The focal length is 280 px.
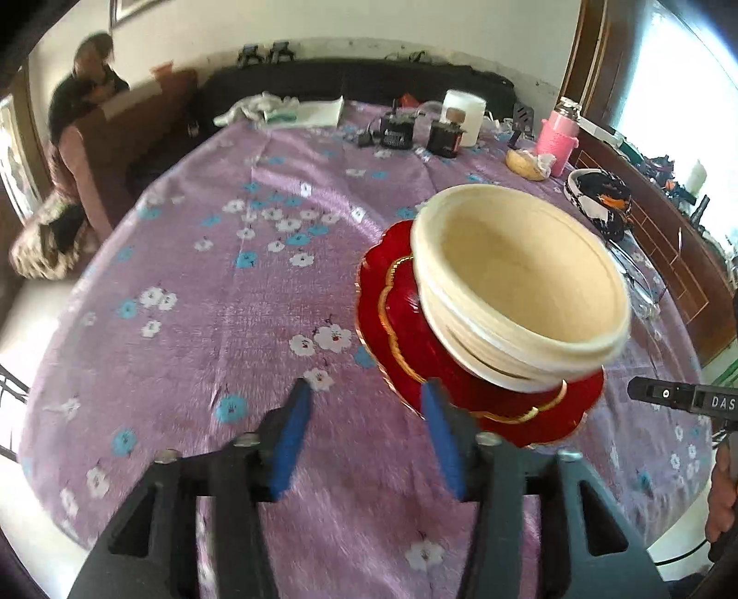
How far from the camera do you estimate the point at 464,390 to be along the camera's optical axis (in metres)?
0.16

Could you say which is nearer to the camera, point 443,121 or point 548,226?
point 548,226

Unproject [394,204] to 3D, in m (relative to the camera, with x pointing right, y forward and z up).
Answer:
(0.032, 0.320, 0.125)

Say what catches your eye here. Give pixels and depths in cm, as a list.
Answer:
- cream bowls [521, 286]: 18.8 cm
- red plates [406, 332]: 18.8 cm

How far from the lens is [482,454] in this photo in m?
0.07

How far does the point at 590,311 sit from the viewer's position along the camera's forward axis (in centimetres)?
14.6

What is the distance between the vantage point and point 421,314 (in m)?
0.20

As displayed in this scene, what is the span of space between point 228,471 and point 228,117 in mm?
714

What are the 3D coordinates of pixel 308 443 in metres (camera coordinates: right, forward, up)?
(-0.037, 0.160, -0.083)

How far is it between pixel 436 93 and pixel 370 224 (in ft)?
4.64

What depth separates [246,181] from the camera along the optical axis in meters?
0.33

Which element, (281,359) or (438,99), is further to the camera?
(438,99)

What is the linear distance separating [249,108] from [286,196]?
0.40 m

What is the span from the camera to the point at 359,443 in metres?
0.16

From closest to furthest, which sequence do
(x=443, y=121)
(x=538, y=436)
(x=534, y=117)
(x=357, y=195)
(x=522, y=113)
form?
(x=538, y=436) → (x=357, y=195) → (x=443, y=121) → (x=522, y=113) → (x=534, y=117)

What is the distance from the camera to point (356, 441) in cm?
16.4

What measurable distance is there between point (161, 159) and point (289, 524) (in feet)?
4.85

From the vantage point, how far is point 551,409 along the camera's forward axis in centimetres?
15.1
